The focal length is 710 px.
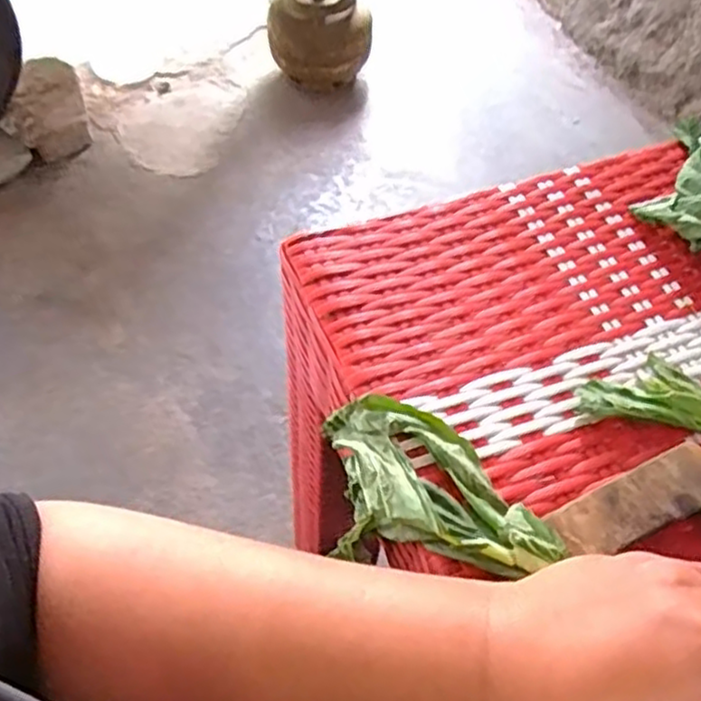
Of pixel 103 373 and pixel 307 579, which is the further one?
pixel 103 373

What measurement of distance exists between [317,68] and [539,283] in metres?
1.43

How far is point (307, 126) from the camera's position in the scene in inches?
66.53

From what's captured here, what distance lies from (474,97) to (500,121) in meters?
0.28

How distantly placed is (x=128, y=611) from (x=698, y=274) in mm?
399

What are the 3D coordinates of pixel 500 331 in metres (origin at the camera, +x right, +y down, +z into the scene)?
(0.091, -0.011, 0.431)

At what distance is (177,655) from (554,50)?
6.849ft

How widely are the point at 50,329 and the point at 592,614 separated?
122.3 centimetres

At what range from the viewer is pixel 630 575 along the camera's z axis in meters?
0.28

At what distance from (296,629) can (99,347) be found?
109.7 cm

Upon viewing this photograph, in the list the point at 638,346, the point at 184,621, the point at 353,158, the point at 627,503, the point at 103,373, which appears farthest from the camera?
the point at 353,158

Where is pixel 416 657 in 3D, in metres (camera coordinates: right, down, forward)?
(0.026, 0.119, 0.275)

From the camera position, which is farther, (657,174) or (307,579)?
(657,174)

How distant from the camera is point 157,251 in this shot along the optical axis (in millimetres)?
1389

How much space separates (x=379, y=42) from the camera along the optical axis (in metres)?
2.22

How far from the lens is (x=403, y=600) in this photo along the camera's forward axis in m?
0.30

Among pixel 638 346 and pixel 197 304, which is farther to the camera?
pixel 197 304

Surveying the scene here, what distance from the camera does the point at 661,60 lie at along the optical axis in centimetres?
171.0

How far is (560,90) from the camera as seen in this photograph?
2014 millimetres

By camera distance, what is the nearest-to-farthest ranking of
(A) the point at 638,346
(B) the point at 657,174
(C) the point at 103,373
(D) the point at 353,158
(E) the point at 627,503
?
(E) the point at 627,503 → (A) the point at 638,346 → (B) the point at 657,174 → (C) the point at 103,373 → (D) the point at 353,158

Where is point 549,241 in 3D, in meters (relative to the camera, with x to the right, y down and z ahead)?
(0.134, -0.073, 0.478)

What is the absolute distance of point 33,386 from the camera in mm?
1292

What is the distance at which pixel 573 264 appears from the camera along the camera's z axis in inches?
18.47
